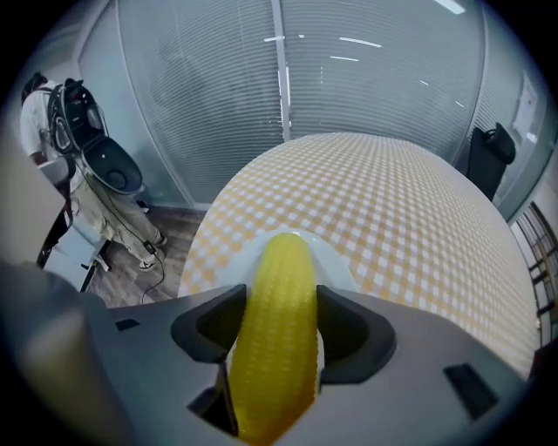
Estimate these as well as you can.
The camera is separated from the white plate at (336, 257) by 4.8 inches.
A straight line from the white plate at (336, 257) to the surface at (362, 185) would be 6.1 inches long.
The Euclidean distance from the surface at (187, 212) to the yellow corn cob at (279, 323) measures 70.7 inches.
Between the surface at (168, 190) and the surface at (280, 307), the distance is 66.4 inches.
The image puts the yellow corn cob at (279, 323) at a depth of 2.8 inches.
Between the surface at (283, 295) and the surface at (279, 156), the greater distance from the camera belongs to the surface at (279, 156).
The camera's distance to the surface at (168, 190) is greater than its distance to the surface at (280, 307) by 43.1 inches.
Looking at the surface at (270, 116) and the surface at (187, 212), what sits nearer the lens is the surface at (270, 116).
